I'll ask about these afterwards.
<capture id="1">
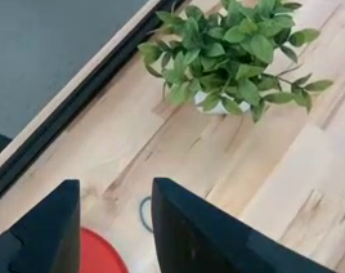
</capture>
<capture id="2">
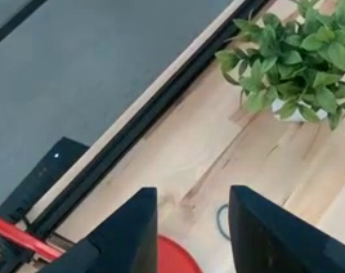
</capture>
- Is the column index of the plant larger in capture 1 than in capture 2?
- No
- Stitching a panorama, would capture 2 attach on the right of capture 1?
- No
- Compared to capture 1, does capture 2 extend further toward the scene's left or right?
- Left
